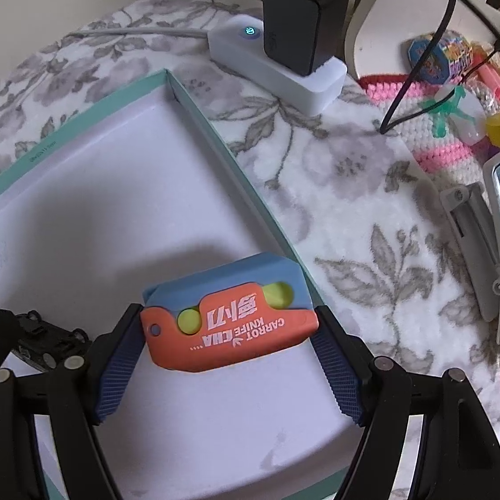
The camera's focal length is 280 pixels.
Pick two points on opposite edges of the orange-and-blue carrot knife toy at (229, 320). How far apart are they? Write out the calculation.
Real size ≈ 4.0 cm
Opposite edges: (213, 269), (242, 362)
Size in the image = √((242 − 213)² + (362 − 269)²) = 97 px
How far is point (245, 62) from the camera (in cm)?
18.7
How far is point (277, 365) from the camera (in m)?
0.142
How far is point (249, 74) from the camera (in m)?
0.195
